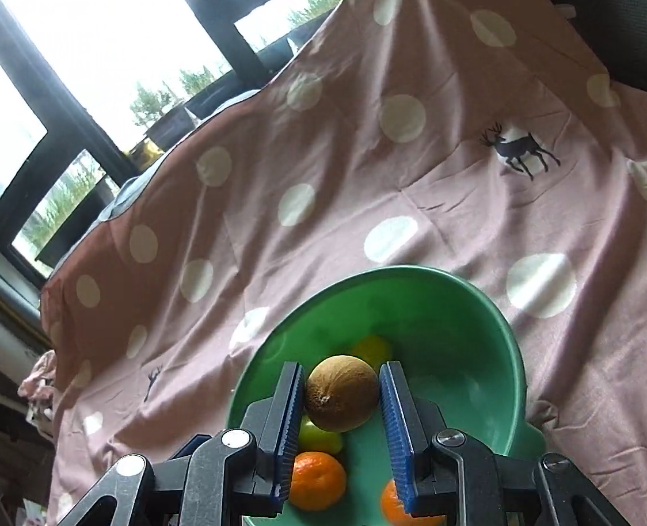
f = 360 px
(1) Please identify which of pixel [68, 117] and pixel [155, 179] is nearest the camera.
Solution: pixel [155, 179]
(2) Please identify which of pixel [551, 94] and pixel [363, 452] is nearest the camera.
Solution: pixel [363, 452]
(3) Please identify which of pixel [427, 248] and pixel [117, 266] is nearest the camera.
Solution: pixel [427, 248]
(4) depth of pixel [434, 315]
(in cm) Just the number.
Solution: 25
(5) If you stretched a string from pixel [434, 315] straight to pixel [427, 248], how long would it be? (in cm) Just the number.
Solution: 11
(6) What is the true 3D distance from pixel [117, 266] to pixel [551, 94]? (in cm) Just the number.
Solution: 76
